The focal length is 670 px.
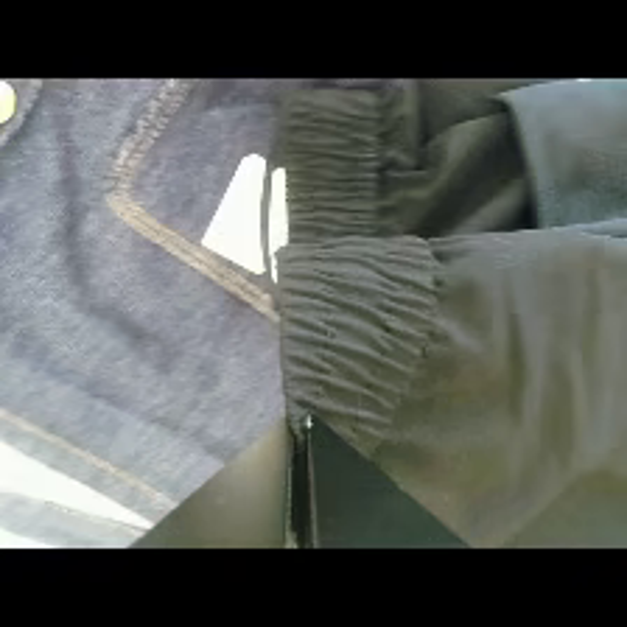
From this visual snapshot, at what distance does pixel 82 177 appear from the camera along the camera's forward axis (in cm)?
31.5

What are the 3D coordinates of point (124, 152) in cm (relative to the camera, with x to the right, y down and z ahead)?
(-7.8, -8.1, 31.4)

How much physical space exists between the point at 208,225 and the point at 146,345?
0.227 feet

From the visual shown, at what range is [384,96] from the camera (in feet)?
1.03

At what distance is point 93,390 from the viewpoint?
342mm

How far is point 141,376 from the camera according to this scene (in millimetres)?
347

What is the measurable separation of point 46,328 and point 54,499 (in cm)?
9.3

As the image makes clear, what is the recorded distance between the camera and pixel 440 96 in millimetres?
311

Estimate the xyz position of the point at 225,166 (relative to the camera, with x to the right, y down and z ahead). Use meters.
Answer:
(-0.032, -0.076, 0.324)

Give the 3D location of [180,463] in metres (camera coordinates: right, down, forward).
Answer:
(-0.060, 0.075, 0.362)

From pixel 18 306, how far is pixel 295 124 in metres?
0.16

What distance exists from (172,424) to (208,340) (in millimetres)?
49

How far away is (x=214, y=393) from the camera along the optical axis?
35.9cm

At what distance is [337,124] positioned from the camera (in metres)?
0.31

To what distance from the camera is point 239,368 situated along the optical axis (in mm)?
359

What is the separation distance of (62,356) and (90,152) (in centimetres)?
10.0

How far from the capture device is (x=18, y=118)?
0.30 metres

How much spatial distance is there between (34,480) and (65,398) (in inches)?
1.86
